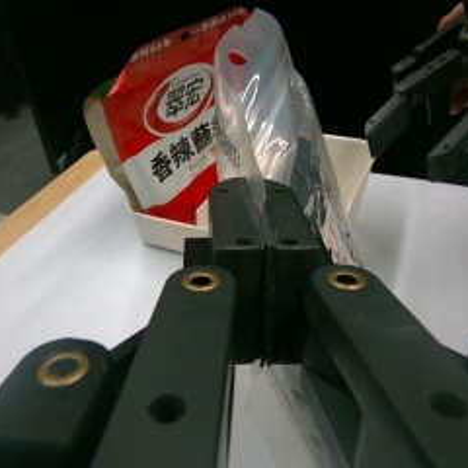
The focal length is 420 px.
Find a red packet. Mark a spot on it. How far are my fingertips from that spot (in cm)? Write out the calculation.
Where the fingertips would meet: at (238, 216), depth ≈ 10.8 cm
Red packet: at (166, 127), depth ≈ 39.3 cm
Forward = object depth − fingertip depth = 39.3 − 10.8 = 28.5 cm
Right of the fingertips ≈ -5.4 cm
Down from the fingertips ≈ -9.5 cm
Distance = √(forward² + right² + down²) = √(28.5² + (-5.4)² + (-9.5)²) = 30.5 cm
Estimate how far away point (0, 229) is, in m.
0.52
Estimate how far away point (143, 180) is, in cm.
39.6
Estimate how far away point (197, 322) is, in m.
0.07
